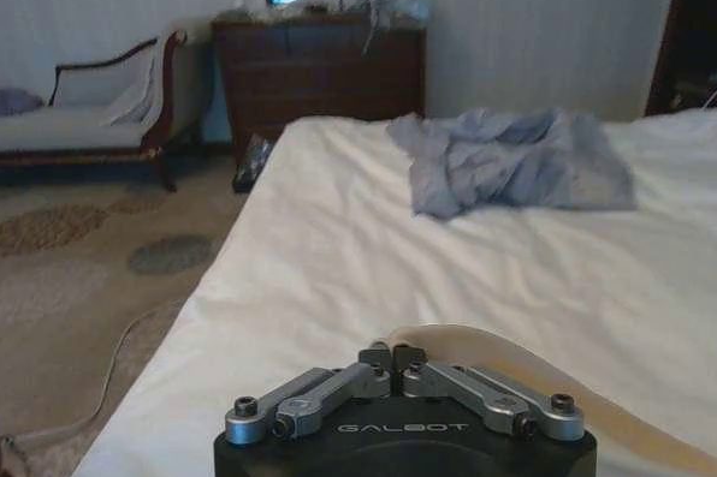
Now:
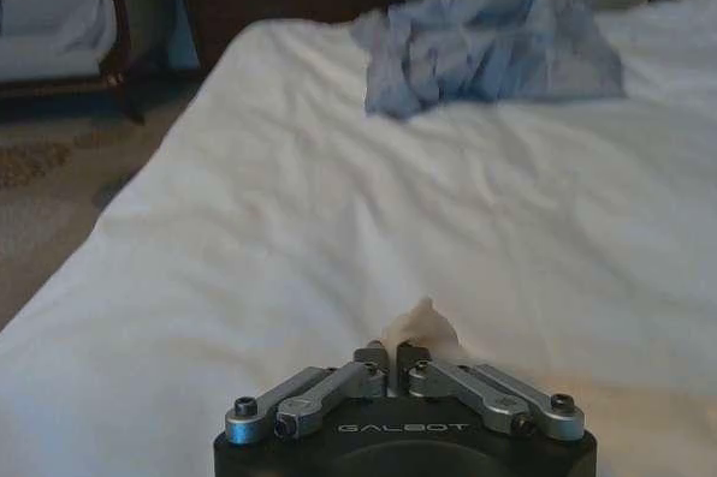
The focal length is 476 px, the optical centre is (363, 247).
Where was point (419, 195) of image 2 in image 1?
[469, 294]
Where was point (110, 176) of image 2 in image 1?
[143, 241]
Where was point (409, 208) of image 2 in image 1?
[463, 306]
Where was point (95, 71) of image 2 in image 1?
[138, 144]
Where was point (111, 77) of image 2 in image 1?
[152, 150]
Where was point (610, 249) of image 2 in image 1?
[635, 350]
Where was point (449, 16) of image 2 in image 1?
[482, 130]
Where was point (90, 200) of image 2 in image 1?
[125, 263]
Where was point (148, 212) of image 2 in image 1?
[237, 296]
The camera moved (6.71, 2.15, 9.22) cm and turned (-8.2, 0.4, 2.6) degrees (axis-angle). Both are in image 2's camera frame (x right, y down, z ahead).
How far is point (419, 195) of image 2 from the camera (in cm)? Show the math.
Match in image 1: (469, 294)
Lens distortion: small
Corrected for the turn = (469, 294) rotated by (8.2, -0.4, -2.6) degrees = (466, 221)
Disparity in x = 466 - 419 = 47 px
Pixels from centre = 466 - 363 = 103 px
Depth = (focal length * move right - pixels from centre * move ahead) / disparity = (476 * 6.71 - 103 * 9.22) / 47 = (3193.96 - 949.66) / 47 = 2244.3 / 47 = 47.8 cm
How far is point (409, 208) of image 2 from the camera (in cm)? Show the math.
Match in image 1: (463, 306)
Lens distortion: small
Corrected for the turn = (463, 306) rotated by (8.2, -0.4, -2.6) degrees = (460, 233)
Disparity in x = 460 - 409 = 51 px
Pixels from centre = 460 - 363 = 97 px
Depth = (focal length * move right - pixels from centre * move ahead) / disparity = (476 * 6.71 - 97 * 9.22) / 51 = (3193.96 - 894.34) / 51 = 2299.62 / 51 = 45.1 cm
